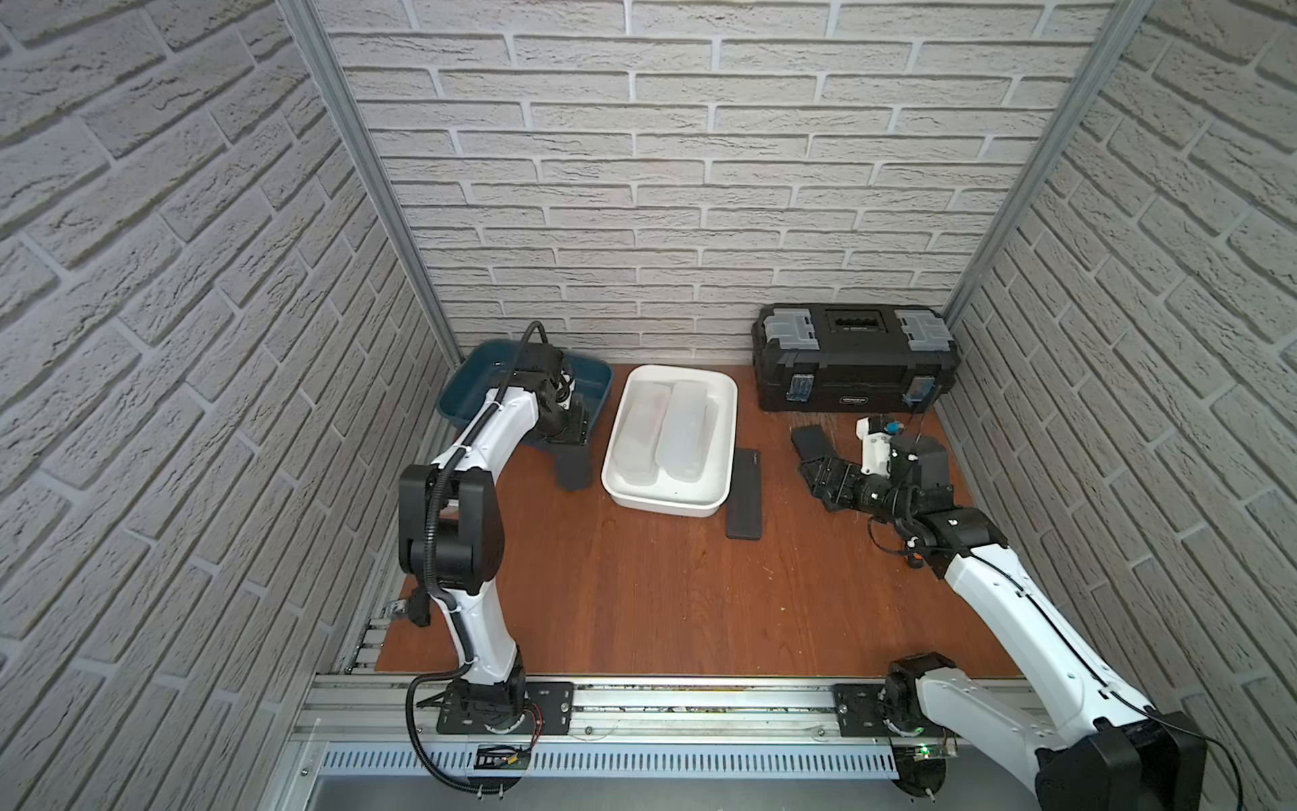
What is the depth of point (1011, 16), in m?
0.726
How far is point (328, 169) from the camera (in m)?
0.793
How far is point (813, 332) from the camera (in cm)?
104.9
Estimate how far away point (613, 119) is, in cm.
83.6
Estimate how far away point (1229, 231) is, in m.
0.582
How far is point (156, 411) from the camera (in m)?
0.524
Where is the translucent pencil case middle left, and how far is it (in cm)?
(640, 429), 99.5 cm
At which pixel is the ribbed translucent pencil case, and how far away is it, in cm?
(686, 451), 97.1 cm
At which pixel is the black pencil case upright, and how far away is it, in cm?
(744, 508), 95.9 cm
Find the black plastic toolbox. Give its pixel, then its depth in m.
(808, 357), 1.012 m
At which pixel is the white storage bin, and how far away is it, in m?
(706, 495), 0.980 m
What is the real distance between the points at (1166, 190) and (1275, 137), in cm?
12.2
